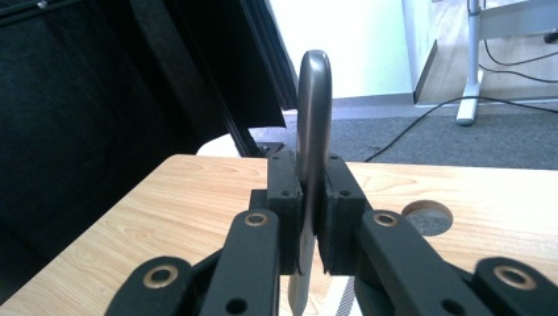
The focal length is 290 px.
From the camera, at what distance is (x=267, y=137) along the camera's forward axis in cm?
191.9

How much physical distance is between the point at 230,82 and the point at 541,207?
1376mm

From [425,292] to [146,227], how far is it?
0.50 metres

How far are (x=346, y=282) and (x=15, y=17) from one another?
1.27 metres

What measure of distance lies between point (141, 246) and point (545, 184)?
1.681 ft

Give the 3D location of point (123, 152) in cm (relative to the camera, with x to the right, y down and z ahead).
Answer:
(-69.5, -2.5, 127.4)

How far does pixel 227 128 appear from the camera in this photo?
5.431ft

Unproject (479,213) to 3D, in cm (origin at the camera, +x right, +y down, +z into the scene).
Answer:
(20.1, 5.6, 28.4)

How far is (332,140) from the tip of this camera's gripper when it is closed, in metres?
1.55

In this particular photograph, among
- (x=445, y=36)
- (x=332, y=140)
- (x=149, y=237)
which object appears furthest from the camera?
(x=445, y=36)

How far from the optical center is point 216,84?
4.933 ft

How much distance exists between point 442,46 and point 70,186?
2.39m

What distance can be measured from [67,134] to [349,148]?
1258 millimetres

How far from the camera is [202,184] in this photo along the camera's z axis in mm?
518

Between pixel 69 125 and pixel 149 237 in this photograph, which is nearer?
pixel 149 237

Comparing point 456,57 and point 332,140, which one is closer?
point 332,140

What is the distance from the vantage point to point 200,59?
1.43 metres

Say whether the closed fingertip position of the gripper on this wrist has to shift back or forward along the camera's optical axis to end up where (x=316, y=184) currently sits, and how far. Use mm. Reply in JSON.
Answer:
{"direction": "back", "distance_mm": 28}

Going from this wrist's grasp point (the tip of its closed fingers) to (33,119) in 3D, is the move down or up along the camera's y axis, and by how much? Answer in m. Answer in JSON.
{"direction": "up", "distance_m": 0.144}

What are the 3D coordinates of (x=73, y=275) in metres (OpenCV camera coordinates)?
(-0.318, 0.183, 0.439)

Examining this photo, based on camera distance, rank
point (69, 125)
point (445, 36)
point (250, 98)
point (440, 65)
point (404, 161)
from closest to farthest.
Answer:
point (69, 125), point (404, 161), point (250, 98), point (440, 65), point (445, 36)

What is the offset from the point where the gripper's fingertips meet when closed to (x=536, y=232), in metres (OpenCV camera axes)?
(0.219, 0.059, 0.138)

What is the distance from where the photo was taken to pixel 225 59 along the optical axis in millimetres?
1405

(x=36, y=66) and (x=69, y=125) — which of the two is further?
(x=69, y=125)

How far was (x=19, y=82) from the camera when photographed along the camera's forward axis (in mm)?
976

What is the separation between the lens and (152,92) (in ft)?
4.53

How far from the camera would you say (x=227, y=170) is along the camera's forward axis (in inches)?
20.83
